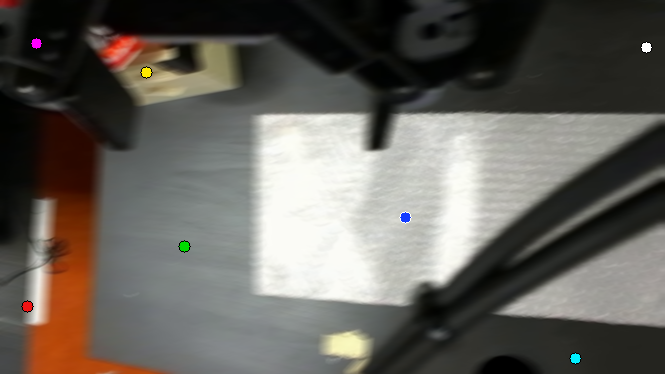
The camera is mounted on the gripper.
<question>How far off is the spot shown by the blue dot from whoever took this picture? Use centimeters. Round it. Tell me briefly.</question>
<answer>About 48 cm.</answer>
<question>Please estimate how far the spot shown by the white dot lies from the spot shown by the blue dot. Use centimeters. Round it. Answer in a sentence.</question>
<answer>I get 30 cm.</answer>
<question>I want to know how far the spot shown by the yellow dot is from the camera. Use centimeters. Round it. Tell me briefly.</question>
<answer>Estimated at 41 cm.</answer>
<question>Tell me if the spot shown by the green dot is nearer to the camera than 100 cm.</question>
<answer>yes</answer>
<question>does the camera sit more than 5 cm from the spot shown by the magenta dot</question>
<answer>yes</answer>
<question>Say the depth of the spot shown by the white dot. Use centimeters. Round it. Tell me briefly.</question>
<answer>Looks like 43 cm.</answer>
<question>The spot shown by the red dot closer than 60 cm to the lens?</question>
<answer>no</answer>
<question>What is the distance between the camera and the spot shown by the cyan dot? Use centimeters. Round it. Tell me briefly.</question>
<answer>Approximately 46 cm.</answer>
